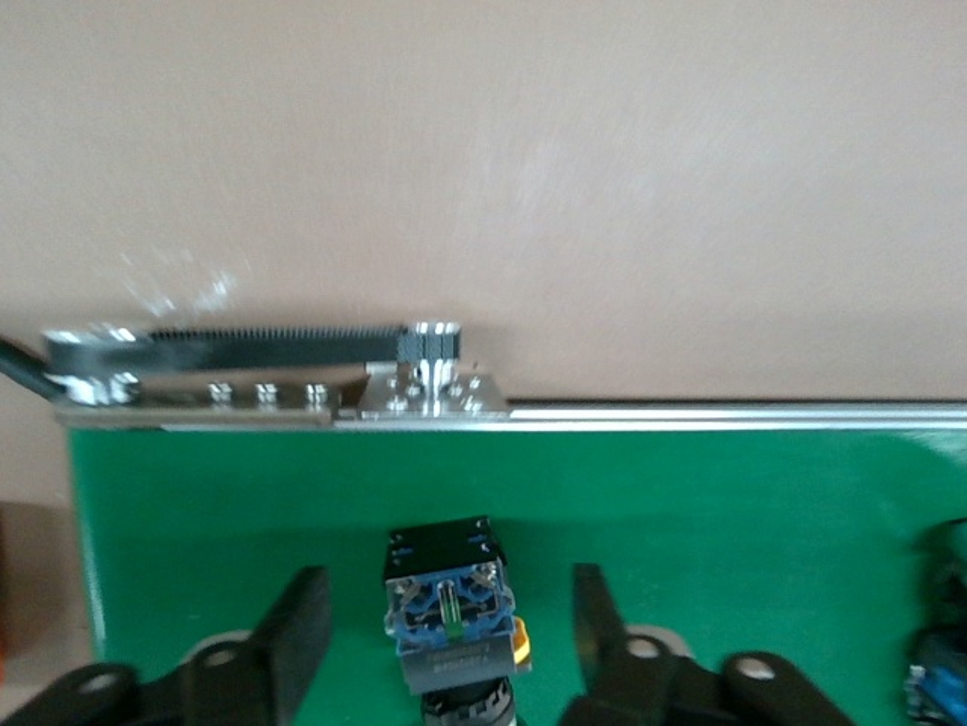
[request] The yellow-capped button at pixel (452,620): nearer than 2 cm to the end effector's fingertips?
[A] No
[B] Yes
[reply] B
